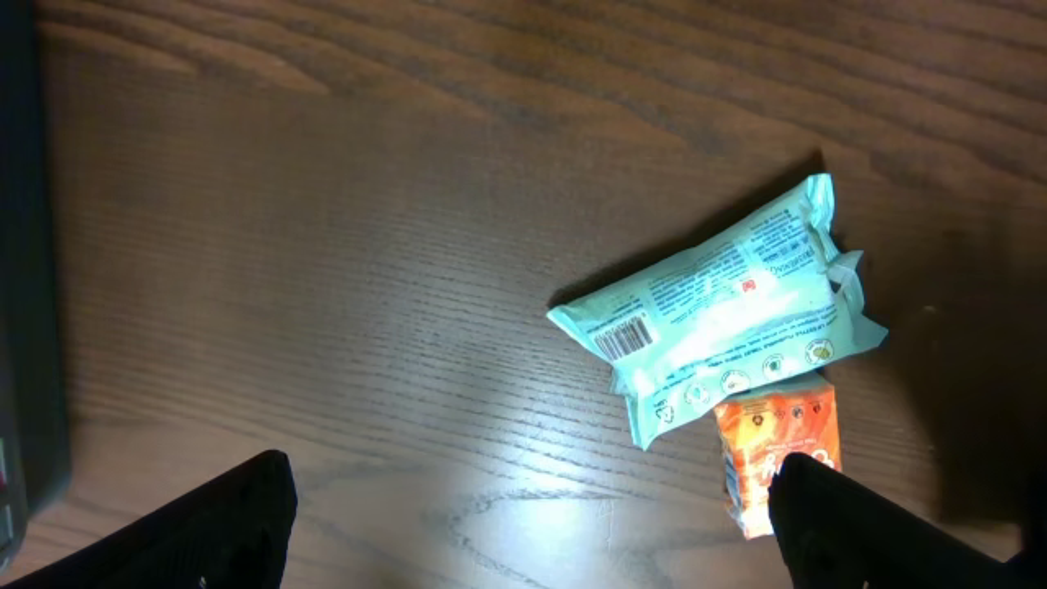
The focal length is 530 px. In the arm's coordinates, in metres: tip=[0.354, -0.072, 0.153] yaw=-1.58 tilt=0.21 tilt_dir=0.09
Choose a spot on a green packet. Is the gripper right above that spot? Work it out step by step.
Green packet: at (736, 316)
Going straight down, the gripper lands at: (532, 280)
Offset right in the image ~ 0.089 m
Offset up in the image ~ -0.008 m
Image right, in the arm's axes = (cos(yaw), sin(yaw)) = (cos(-1.58), sin(-1.58)) = (-0.009, -1.000)
Image up, in the arm's axes = (-sin(yaw), cos(yaw)) = (1.000, -0.009)
Move = offset right * image right + offset up * image up = 0.089 * (-0.009, -1.000) + (-0.008) * (1.000, -0.009) = (-0.009, -0.089) m
Target = tip + move = (0.354, -0.072) + (-0.009, -0.089) = (0.345, -0.161) m
Distance to move = sqrt((-0.009)**2 + (-0.089)**2) = 0.089 m
Lined up (within 0.02 m)? 0.089 >= 0.02, so no
